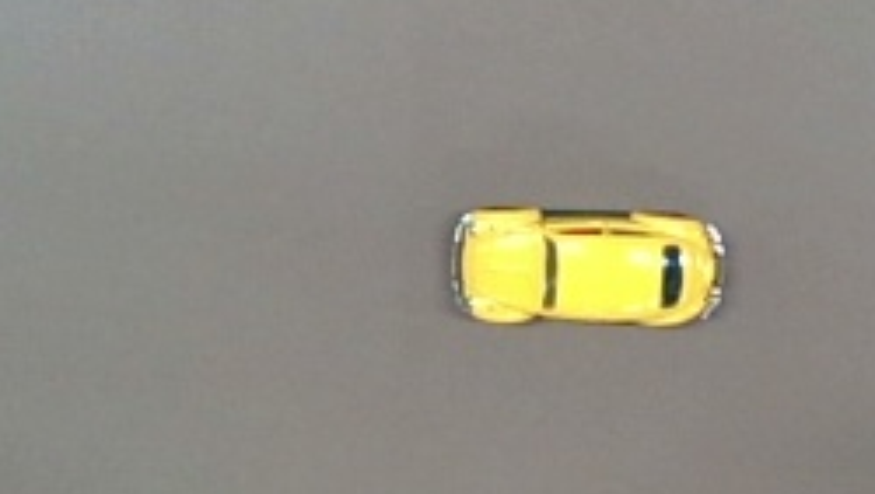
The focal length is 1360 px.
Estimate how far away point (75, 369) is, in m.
0.592
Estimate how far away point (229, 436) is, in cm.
59.5
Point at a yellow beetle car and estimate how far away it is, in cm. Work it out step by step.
Pixel: (526, 261)
Opposite edges: (452, 262), (722, 270)
Size in the image = √((722 − 452)² + (270 − 262)²) = 270 px
Actual size ≈ 11.1 cm
Depth = focal length × actual size / size in the image = 1360 × 11.1 / 270 = 55.9 cm
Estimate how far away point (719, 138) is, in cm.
57.8
